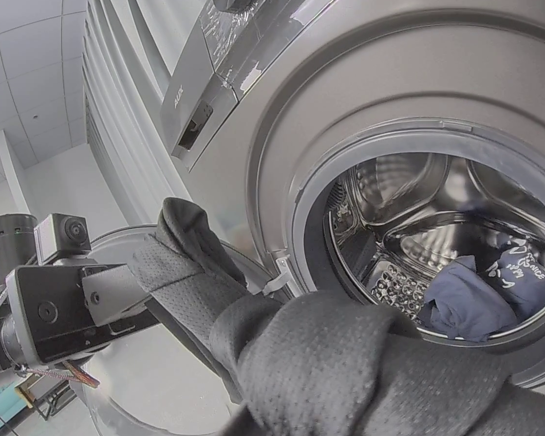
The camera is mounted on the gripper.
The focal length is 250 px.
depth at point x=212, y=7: 0.221 meters
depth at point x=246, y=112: 0.258 meters
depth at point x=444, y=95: 0.132 meters
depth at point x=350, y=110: 0.187 meters
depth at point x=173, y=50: 1.124 meters
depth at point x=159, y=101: 1.311 meters
